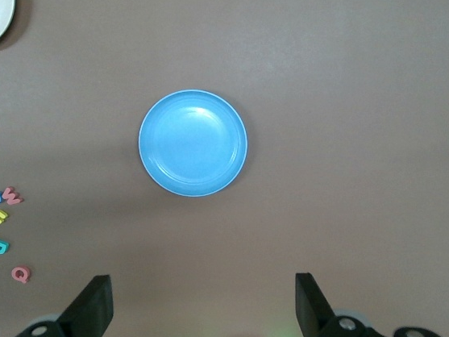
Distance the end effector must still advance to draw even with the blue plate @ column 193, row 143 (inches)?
About 17.1 inches.

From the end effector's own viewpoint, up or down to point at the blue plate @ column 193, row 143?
Move the hand up.

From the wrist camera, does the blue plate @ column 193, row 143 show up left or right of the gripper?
Looks like left.

